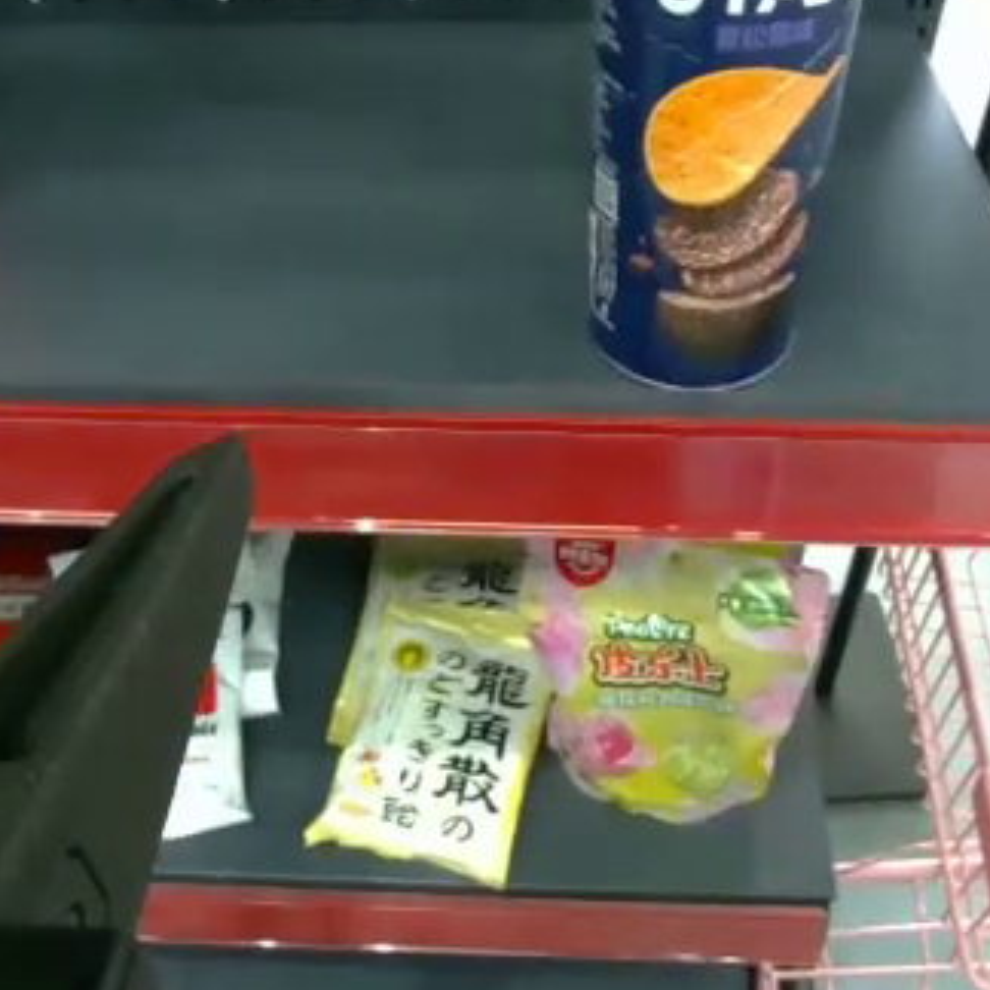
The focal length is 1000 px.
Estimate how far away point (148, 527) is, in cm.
10.4
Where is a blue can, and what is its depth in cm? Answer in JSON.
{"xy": [725, 25], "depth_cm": 22.6}
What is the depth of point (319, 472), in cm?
31.7
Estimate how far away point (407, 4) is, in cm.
51.8
